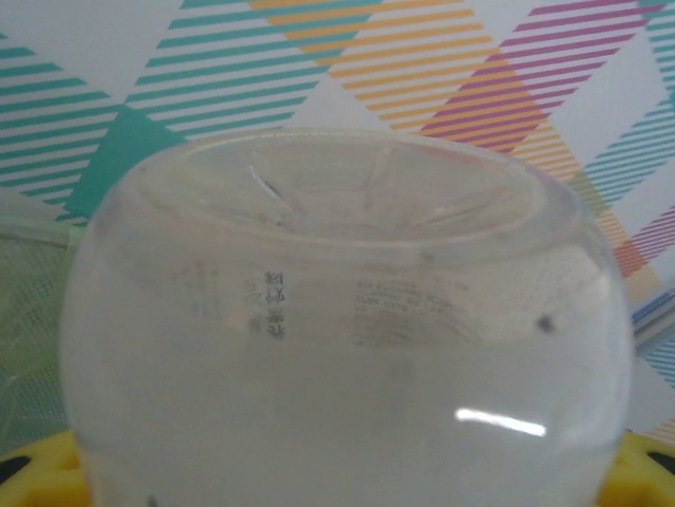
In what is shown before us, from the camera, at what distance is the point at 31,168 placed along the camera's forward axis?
0.815 feet

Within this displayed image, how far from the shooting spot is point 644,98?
1.166 feet

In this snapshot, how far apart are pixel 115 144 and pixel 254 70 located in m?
0.10

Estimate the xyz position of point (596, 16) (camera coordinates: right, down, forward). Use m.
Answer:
(0.188, -0.169, 0.291)

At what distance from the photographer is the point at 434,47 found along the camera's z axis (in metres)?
0.27

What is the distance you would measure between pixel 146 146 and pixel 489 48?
239 mm

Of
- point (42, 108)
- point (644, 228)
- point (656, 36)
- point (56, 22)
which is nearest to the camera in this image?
point (56, 22)

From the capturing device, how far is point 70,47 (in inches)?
8.44

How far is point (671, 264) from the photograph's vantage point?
0.57m

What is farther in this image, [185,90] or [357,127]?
[357,127]

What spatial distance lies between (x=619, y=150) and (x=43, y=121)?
18.34 inches

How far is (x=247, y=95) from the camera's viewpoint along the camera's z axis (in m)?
0.26

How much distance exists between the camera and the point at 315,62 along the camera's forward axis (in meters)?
0.26

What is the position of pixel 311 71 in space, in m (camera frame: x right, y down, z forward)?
(-0.012, -0.115, 0.259)

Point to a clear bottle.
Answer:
(338, 338)

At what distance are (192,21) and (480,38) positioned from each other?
0.608 feet

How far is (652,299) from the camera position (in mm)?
634

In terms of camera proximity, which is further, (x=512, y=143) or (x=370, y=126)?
(x=512, y=143)
